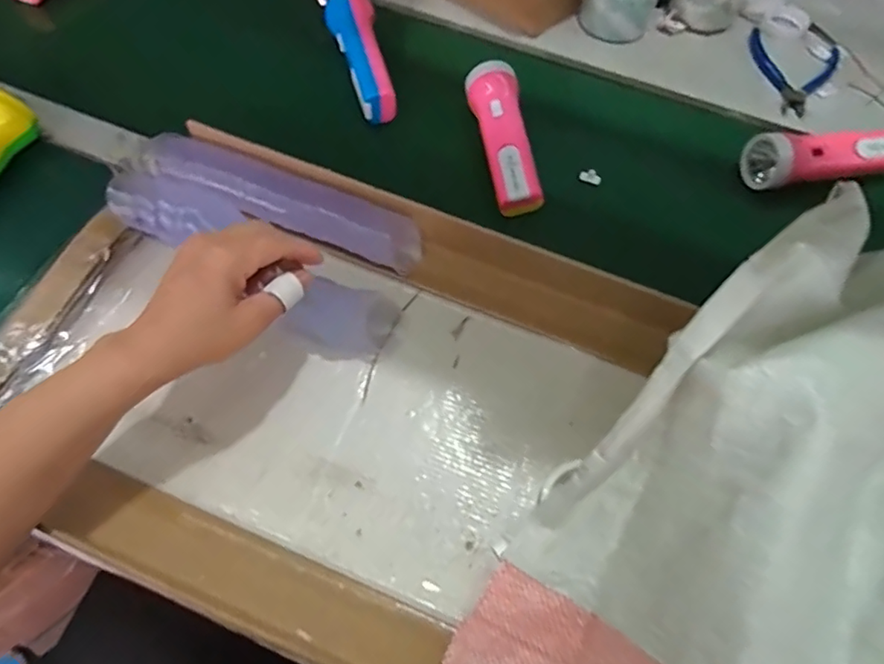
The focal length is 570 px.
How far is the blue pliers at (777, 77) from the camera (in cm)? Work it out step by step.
Edges: (747, 40), (840, 60)
Actual size across the line of sight ≈ 11.2 cm
Size in the image = √((840 - 747)² + (60 - 40)²) = 95 px
Depth = focal length · actual size / size in the image = 570 · 11.2 / 95 = 67.2 cm
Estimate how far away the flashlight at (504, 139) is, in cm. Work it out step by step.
Edges: (485, 61), (523, 214)
Actual size across the line of sight ≈ 15.5 cm
Size in the image = √((523 - 485)² + (214 - 61)²) = 158 px
Depth = focal length · actual size / size in the image = 570 · 15.5 / 158 = 55.9 cm
